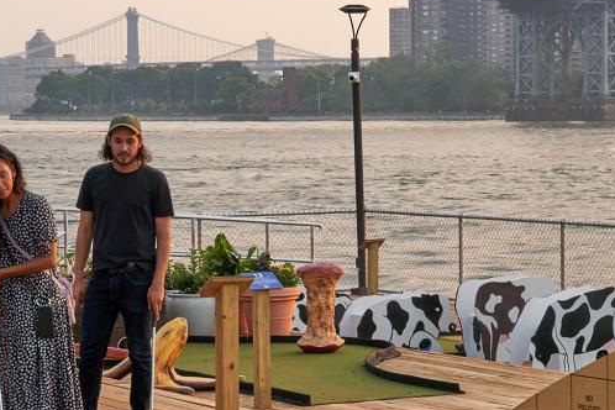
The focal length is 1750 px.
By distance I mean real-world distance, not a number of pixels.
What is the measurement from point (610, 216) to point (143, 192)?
45.4m

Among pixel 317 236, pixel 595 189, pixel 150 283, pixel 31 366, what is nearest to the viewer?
pixel 31 366

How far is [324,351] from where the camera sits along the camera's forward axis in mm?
12645

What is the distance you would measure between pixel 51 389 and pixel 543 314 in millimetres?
6257

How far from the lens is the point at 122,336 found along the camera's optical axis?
13.1 metres

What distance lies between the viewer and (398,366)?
11823 mm

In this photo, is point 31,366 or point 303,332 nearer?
point 31,366

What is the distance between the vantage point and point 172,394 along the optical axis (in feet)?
34.5

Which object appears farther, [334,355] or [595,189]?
[595,189]

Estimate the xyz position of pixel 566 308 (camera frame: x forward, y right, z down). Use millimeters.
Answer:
(12989, 1925, 767)

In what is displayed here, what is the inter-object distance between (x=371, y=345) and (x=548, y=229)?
108 ft

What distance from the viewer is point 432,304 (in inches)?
564

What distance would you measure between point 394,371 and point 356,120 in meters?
7.68

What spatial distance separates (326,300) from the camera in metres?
12.7

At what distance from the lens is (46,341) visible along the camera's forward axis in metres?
7.32

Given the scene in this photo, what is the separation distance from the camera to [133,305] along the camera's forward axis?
342 inches

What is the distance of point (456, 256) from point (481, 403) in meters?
28.1

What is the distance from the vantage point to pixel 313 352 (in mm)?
12621

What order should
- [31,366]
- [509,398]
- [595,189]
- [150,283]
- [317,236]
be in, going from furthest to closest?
[595,189] → [317,236] → [509,398] → [150,283] → [31,366]

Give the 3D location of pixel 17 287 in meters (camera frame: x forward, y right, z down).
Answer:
(7.35, -1.22, 0.35)

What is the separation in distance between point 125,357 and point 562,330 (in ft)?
10.6

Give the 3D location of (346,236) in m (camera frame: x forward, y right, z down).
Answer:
(45.95, 1.02, 0.83)
